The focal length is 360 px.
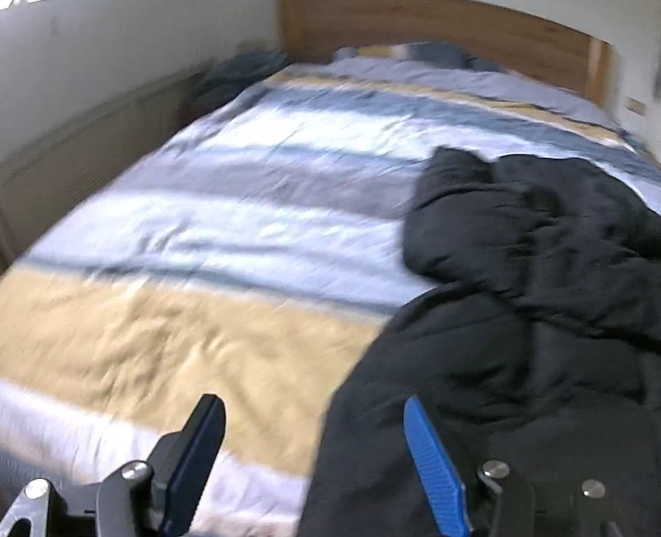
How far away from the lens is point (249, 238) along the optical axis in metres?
0.415

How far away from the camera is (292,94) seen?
43.25 inches

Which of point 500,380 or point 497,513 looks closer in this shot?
point 497,513

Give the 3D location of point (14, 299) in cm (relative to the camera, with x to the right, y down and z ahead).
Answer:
(-40.3, 2.6, 32.2)

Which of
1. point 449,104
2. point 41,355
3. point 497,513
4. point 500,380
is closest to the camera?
point 497,513

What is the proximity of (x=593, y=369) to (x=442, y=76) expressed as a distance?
1.535 metres

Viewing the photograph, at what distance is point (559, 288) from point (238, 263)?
0.321 metres

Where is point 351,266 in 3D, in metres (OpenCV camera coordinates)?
(0.022, -0.003, 0.377)

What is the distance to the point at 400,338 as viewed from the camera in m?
0.241

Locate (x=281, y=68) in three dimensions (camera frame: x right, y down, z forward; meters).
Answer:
(-0.224, -0.983, 1.538)

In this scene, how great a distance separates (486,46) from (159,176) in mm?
1762

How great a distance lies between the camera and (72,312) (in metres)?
0.314

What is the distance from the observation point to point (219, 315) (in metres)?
0.319

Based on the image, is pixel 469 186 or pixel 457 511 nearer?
pixel 457 511

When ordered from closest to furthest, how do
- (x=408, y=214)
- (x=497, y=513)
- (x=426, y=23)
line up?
(x=497, y=513) < (x=408, y=214) < (x=426, y=23)

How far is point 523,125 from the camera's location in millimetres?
1000

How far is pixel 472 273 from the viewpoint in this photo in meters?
0.294

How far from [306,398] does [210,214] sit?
0.305 meters

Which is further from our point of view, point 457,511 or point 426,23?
point 426,23

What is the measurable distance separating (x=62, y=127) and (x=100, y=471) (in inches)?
47.45

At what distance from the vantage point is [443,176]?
399 mm

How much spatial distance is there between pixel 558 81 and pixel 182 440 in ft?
7.219

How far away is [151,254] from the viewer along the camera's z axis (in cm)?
39.1
